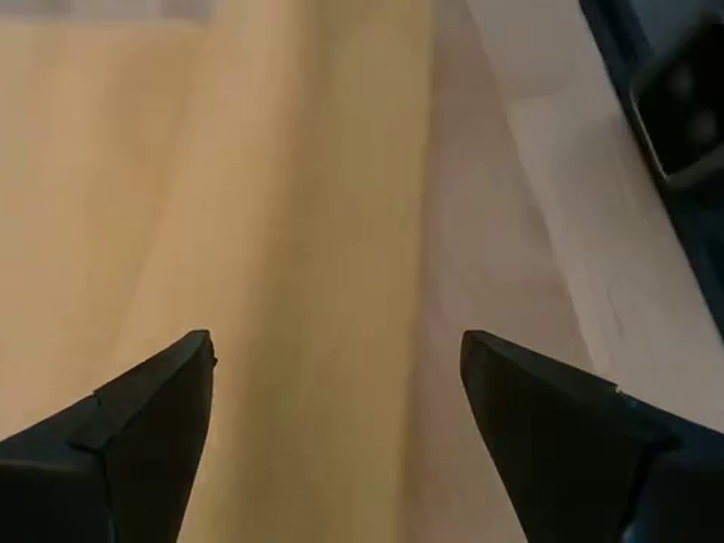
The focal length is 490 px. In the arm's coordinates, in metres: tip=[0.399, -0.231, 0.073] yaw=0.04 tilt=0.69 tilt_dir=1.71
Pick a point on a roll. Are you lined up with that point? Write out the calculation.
Roll: at (305, 227)
Where the gripper would land if lowered straight down: (340, 395)
Offset right in the picture ≈ -0.012 m
Offset up in the picture ≈ 0.067 m
Picture right, in the arm's axes = (cos(yaw), sin(yaw)) = (cos(0.04), sin(0.04)) = (0.999, 0.040)
Picture up, in the arm's axes = (-sin(yaw), cos(yaw)) = (-0.040, 0.999)
Move = offset right × picture right + offset up × picture up = -0.012 × (0.999, 0.040) + 0.067 × (-0.040, 0.999) = (-0.015, 0.066) m
New position = tip + move = (0.399, -0.231) + (-0.015, 0.066) = (0.384, -0.165) m
Length of the move = √((-0.015)² + 0.066²) = 0.068 m
Lined up (within 0.02 m)? 0.068 ≥ 0.02, so no
